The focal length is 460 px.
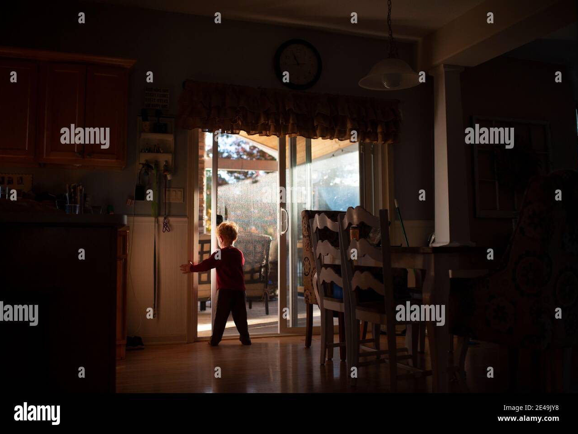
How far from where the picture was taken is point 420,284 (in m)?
3.26

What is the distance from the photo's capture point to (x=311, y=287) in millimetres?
3591

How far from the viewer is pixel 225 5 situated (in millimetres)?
4009

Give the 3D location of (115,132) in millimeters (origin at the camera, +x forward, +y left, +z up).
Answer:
(3581, 1357, 662)

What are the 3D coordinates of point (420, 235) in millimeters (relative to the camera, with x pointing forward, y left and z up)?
(4722, -1346, -191)

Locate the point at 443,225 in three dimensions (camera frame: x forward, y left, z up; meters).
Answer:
(4.49, -1.51, -0.08)

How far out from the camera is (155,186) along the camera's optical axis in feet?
12.8

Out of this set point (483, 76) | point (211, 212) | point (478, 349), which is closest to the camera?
point (478, 349)

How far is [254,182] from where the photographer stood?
435 centimetres

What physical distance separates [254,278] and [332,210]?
3.35 ft

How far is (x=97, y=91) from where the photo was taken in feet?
11.7

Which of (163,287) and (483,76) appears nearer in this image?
(163,287)

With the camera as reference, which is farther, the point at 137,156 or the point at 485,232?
the point at 485,232

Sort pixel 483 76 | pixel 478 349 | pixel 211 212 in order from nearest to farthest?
pixel 478 349
pixel 211 212
pixel 483 76

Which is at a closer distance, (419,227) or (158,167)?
(158,167)

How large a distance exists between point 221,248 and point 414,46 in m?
2.93

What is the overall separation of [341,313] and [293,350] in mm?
722

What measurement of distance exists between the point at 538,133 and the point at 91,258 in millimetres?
5253

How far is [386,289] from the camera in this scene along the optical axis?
7.44 feet

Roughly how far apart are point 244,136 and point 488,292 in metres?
2.94

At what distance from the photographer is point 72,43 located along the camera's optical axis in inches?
151

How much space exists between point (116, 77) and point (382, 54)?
8.66 ft

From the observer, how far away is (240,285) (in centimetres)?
384
